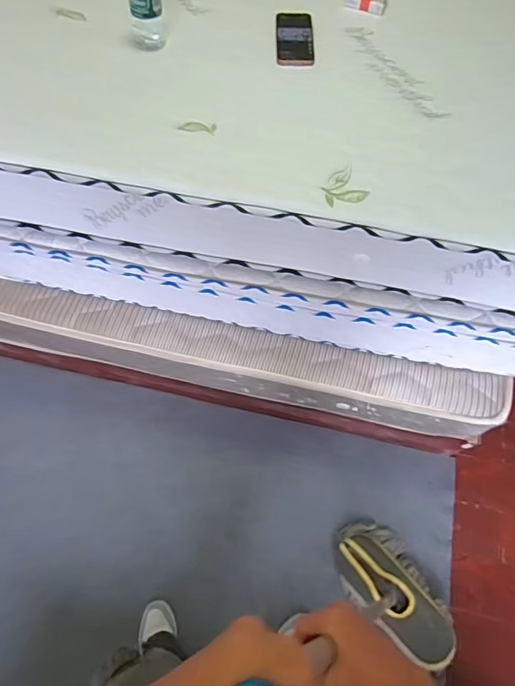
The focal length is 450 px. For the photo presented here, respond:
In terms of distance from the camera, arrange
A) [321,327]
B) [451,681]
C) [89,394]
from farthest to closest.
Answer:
[89,394], [451,681], [321,327]

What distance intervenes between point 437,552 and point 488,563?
14.9 cm

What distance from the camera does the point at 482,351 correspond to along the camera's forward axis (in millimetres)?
981

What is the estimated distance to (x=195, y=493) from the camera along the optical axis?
1409mm

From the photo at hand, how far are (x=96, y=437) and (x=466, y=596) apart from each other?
1.186m

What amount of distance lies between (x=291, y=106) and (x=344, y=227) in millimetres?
275

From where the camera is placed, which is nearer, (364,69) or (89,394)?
(364,69)

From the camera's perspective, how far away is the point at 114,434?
4.781 ft

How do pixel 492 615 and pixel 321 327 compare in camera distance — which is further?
pixel 492 615

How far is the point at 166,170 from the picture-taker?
0.799 metres

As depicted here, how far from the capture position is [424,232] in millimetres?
755

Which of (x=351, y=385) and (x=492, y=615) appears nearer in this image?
(x=351, y=385)

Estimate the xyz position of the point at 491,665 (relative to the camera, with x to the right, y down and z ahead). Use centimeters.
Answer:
(62.3, 85.9, 120.9)

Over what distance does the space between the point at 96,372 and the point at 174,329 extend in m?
0.465

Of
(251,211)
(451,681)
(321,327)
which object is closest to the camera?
(251,211)

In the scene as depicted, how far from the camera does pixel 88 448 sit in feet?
4.720

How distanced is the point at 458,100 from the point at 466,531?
45.34 inches

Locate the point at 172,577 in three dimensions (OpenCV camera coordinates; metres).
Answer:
(-0.245, 0.676, 1.319)

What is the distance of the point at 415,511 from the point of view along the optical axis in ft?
4.393

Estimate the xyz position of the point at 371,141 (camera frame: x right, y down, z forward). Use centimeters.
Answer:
(20.9, -36.9, 80.5)

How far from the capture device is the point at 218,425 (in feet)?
4.773

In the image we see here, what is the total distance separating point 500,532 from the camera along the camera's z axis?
1.336 metres

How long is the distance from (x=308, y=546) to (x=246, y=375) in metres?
0.576
